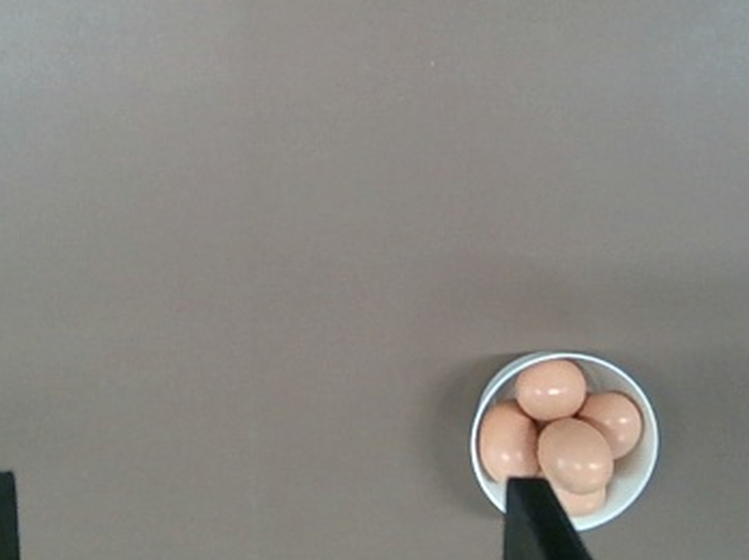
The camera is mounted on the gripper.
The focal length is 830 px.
Hey, can you tell whether the brown egg at (571, 451) is left or right of the gripper in this picture?
[A] left [B] right

[B]

In the wrist camera's frame, what's the left/right, up/down and forward/back translation from the bowl at (634, 468) to the brown egg at (571, 451)?
[A] 4.9 centimeters left, then 2.0 centimeters up, then 2.8 centimeters back [B] 4.9 centimeters right, then 2.0 centimeters up, then 2.8 centimeters back [C] 4.9 centimeters right, then 2.0 centimeters down, then 2.8 centimeters back [D] 4.9 centimeters left, then 2.0 centimeters down, then 2.8 centimeters back

[A]

